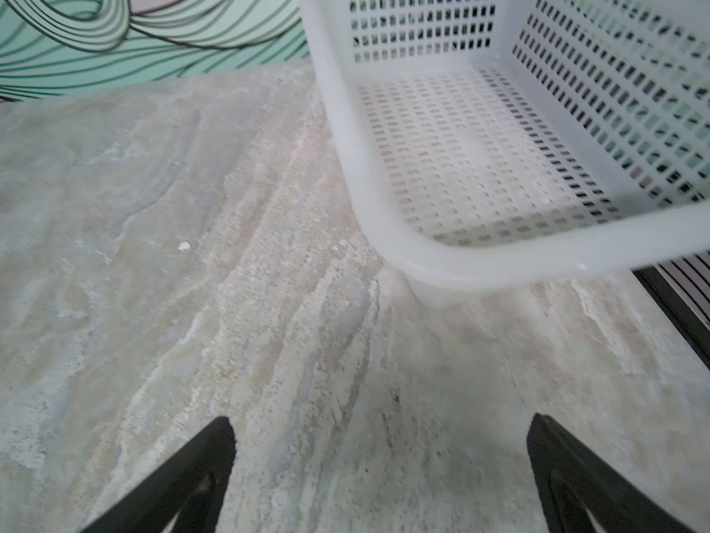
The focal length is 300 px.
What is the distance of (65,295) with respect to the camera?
8.93 inches

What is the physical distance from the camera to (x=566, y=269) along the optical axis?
0.291ft

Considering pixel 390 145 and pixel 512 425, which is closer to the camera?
pixel 512 425

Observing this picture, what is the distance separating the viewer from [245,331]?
20.1cm

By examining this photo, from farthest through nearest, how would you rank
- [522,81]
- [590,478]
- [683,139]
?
[522,81], [683,139], [590,478]

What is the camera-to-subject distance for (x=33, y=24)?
0.349m

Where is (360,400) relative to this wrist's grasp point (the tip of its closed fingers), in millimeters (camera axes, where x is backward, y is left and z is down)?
(-78, 2, 23)

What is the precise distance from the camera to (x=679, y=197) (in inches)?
7.79

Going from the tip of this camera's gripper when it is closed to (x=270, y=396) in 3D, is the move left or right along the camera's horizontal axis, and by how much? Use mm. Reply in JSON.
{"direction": "left", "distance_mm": 54}

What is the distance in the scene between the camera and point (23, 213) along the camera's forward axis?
273mm

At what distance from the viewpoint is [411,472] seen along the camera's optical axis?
0.503 feet

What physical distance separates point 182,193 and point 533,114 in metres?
0.344

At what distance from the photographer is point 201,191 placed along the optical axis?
27.1cm

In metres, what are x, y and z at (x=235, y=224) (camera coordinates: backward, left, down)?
(-0.249, 0.095, -0.032)

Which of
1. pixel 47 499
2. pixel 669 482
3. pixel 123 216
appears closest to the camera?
pixel 669 482

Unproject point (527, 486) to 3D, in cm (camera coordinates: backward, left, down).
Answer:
(-14.5, -8.7, 10.3)

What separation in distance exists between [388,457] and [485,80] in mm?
361

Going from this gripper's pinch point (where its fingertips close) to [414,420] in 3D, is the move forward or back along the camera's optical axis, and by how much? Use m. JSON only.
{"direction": "forward", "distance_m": 0.070}

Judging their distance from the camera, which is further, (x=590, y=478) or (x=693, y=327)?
(x=693, y=327)

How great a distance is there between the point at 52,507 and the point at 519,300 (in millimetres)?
278

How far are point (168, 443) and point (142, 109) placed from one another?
33.1 centimetres

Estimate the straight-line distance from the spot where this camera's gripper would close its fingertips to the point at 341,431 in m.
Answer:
0.080

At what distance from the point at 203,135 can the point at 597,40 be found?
0.376 metres

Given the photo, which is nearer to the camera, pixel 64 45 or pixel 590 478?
pixel 590 478

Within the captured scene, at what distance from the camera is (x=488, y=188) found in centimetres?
24.3

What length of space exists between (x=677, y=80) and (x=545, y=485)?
0.911 ft

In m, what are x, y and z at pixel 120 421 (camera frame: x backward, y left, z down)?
(-0.180, 0.130, 0.081)
